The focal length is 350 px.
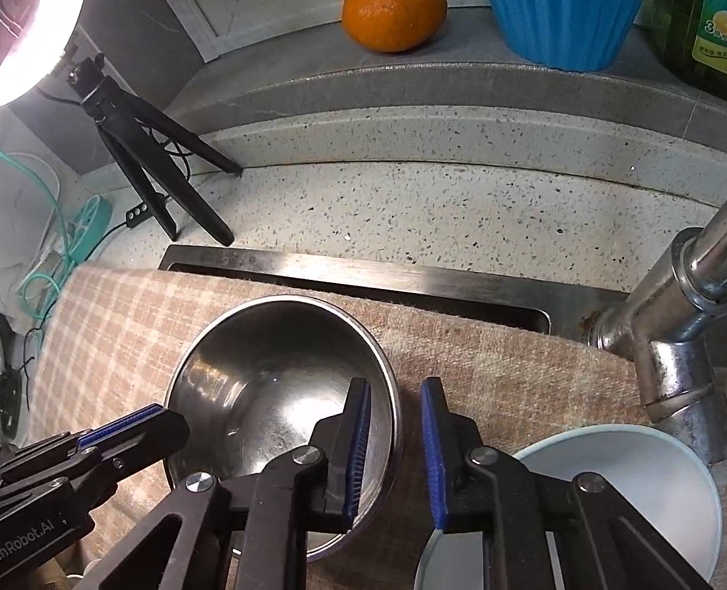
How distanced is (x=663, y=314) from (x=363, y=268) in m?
0.183

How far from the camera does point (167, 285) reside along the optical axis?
0.851ft

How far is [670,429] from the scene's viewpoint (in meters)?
0.089

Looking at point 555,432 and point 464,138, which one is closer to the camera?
point 555,432

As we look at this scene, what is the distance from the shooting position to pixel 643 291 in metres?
0.112

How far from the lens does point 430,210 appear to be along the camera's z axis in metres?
0.244

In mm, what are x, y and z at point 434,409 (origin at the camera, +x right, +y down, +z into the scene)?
(20, 34, 98)

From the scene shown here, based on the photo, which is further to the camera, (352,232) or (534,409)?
(352,232)

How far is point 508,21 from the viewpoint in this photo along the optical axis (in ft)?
0.500

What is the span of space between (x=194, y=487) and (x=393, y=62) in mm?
252

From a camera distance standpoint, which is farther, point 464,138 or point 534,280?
point 464,138

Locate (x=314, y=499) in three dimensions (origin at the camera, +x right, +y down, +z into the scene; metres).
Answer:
(-0.012, 0.046, 0.070)

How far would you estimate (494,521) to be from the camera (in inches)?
2.25

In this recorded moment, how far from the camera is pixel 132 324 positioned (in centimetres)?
25.8

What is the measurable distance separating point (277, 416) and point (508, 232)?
0.591 feet

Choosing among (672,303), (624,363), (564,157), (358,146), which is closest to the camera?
(672,303)

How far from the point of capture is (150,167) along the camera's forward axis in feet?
0.735

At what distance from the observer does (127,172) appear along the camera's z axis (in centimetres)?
24.0

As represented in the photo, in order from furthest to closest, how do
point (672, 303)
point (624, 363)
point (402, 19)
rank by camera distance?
point (402, 19), point (624, 363), point (672, 303)

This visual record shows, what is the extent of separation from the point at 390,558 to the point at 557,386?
0.115m

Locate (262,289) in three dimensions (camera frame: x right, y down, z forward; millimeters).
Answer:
(-65, -3, 221)

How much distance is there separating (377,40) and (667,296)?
0.731 ft

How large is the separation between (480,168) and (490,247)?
72 mm
